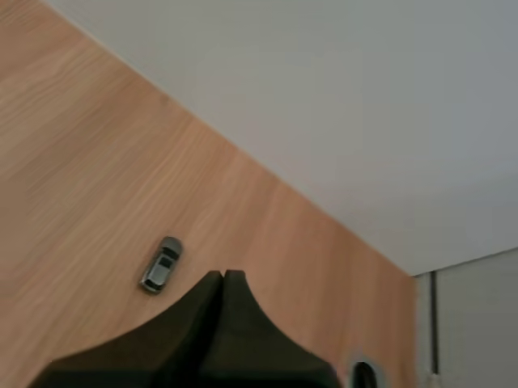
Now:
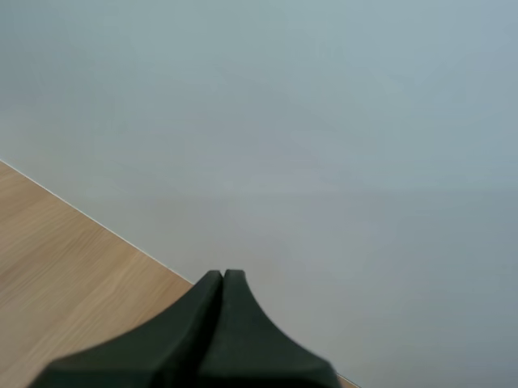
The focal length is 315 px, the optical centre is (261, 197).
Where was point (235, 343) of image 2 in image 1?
on the gripper
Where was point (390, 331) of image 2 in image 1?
[376, 143]
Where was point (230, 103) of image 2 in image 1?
out of view
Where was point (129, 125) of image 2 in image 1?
out of view
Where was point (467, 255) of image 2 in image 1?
[503, 33]
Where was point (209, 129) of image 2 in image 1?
out of view
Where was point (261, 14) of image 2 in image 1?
out of view
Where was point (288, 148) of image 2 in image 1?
out of view
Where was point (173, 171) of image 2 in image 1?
out of view
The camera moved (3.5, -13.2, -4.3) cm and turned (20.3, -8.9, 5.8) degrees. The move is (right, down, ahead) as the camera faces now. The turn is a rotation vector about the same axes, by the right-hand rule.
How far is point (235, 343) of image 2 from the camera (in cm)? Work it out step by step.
Same point in image 1: it moves with the camera, so can't triangulate
Depth ~ 6.3 cm
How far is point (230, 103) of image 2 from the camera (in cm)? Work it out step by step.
Same point in image 1: out of view, so can't triangulate
Depth ~ 33.6 cm
